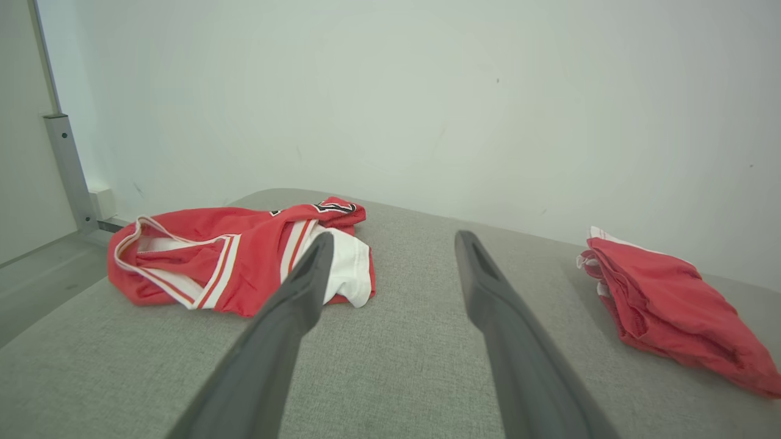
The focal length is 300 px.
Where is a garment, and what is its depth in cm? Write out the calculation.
Pixel: (204, 258)
Endpoints: (108, 272), (369, 250)
Apparent size = sqrt((369 - 108)^2 + (272 - 250)^2) = 262 px
True size: about 25.2 cm
Depth = focal length * true size / apparent size = 300 * 25.2 / 262 = 28.9 cm
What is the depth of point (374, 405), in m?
0.212
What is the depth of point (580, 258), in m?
0.375
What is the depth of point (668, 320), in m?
0.256
